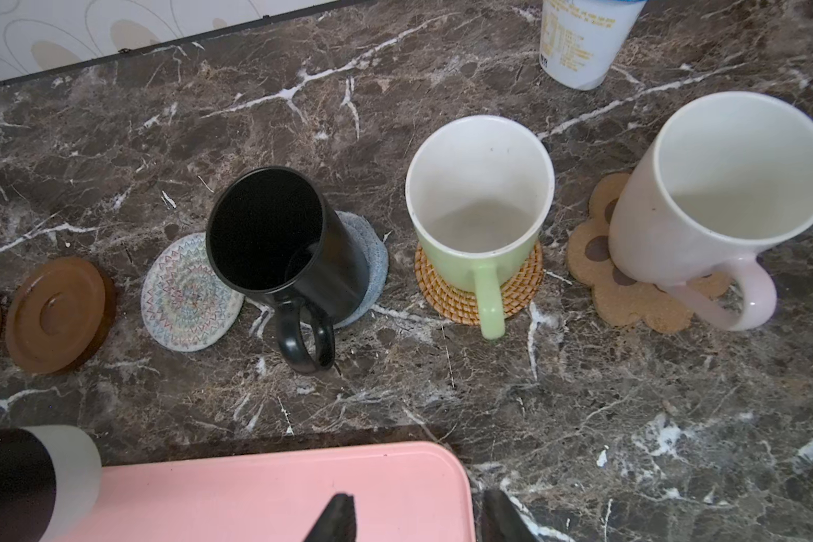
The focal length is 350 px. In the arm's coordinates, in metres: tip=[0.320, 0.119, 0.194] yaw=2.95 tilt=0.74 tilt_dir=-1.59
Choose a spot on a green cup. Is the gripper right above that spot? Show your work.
Green cup: pixel (480, 179)
Where the gripper would land: (457, 448)
Offset right in the picture ≈ 0.024 m
Offset up in the picture ≈ 0.172 m
Picture right, in the arm's axes = (cos(yaw), sin(yaw)) = (cos(2.95), sin(2.95)) = (-0.982, 0.190)
Picture up, in the arm's axes = (-sin(yaw), cos(yaw)) = (-0.190, -0.982)
Move = offset right × picture right + offset up × picture up = 0.024 × (-0.982, 0.190) + 0.172 × (-0.190, -0.982) = (-0.056, -0.164) m
Target = tip + move = (0.320, 0.119) + (-0.056, -0.164) = (0.264, -0.045) m
Length of the move = √((-0.056)² + (-0.164)²) = 0.173 m
Lined up (within 0.02 m)? 0.173 ≥ 0.02, so no
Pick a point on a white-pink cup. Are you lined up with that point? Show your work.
White-pink cup: pixel (730, 184)
Where the gripper would land: (457, 448)
Offset right in the picture ≈ 0.178 m
Offset up in the picture ≈ 0.155 m
Picture right, in the arm's axes = (cos(yaw), sin(yaw)) = (cos(2.95), sin(2.95)) = (-0.982, 0.190)
Picture up, in the arm's axes = (-sin(yaw), cos(yaw)) = (-0.190, -0.982)
Move = offset right × picture right + offset up × picture up = 0.178 × (-0.982, 0.190) + 0.155 × (-0.190, -0.982) = (-0.204, -0.118) m
Target = tip + move = (0.320, 0.119) + (-0.204, -0.118) = (0.116, 0.001) m
Length of the move = √((-0.204)² + (-0.118)²) = 0.236 m
Lined up (within 0.02 m)? 0.236 ≥ 0.02, so no
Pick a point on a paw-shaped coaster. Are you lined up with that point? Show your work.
Paw-shaped coaster: pixel (629, 301)
Where the gripper would land: (457, 448)
Offset right in the picture ≈ 0.136 m
Offset up in the picture ≈ 0.104 m
Picture right, in the arm's axes = (cos(yaw), sin(yaw)) = (cos(2.95), sin(2.95)) = (-0.982, 0.190)
Picture up, in the arm's axes = (-sin(yaw), cos(yaw)) = (-0.190, -0.982)
Move = offset right × picture right + offset up × picture up = 0.136 × (-0.982, 0.190) + 0.104 × (-0.190, -0.982) = (-0.153, -0.076) m
Target = tip + move = (0.320, 0.119) + (-0.153, -0.076) = (0.167, 0.043) m
Length of the move = √((-0.153)² + (-0.076)²) = 0.171 m
Lined up (within 0.02 m)? 0.171 ≥ 0.02, so no
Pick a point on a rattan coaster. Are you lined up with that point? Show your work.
Rattan coaster: pixel (456, 305)
Where the gripper would land: (457, 448)
Offset right in the picture ≈ 0.002 m
Offset up in the picture ≈ 0.105 m
Picture right, in the arm's axes = (cos(yaw), sin(yaw)) = (cos(2.95), sin(2.95)) = (-0.982, 0.190)
Picture up, in the arm's axes = (-sin(yaw), cos(yaw)) = (-0.190, -0.982)
Move = offset right × picture right + offset up × picture up = 0.002 × (-0.982, 0.190) + 0.105 × (-0.190, -0.982) = (-0.022, -0.103) m
Target = tip + move = (0.320, 0.119) + (-0.022, -0.103) = (0.298, 0.016) m
Length of the move = √((-0.022)² + (-0.103)²) = 0.105 m
Lined up (within 0.02 m)? 0.105 ≥ 0.02, so no
